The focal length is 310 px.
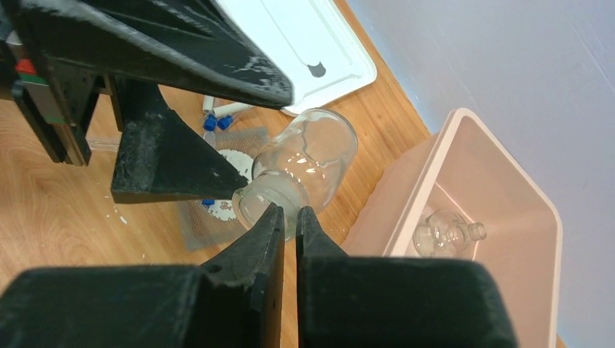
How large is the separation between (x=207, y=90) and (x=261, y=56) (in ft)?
0.089

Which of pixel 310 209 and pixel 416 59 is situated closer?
pixel 310 209

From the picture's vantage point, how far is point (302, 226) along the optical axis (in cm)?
11.0

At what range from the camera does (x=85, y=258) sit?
0.265 meters

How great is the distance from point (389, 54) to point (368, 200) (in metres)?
0.306

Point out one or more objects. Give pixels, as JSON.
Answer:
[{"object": "glass bottle", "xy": [308, 163]}]

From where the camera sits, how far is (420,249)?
455mm

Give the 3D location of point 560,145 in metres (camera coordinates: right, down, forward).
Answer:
(0.370, -0.039, 0.445)

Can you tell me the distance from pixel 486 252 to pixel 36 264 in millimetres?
515

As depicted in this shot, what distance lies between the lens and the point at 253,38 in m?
0.431

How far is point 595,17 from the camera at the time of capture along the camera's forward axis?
1.207ft

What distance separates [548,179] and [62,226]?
622mm

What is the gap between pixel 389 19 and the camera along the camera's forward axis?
21.53 inches

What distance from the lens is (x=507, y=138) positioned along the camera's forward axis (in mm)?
493

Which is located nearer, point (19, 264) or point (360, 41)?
point (19, 264)

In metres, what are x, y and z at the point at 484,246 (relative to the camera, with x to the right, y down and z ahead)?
(0.262, 0.109, 0.451)

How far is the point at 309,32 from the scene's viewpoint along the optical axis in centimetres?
49.2

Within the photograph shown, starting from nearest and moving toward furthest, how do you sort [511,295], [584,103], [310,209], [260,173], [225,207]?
1. [310,209]
2. [260,173]
3. [225,207]
4. [511,295]
5. [584,103]
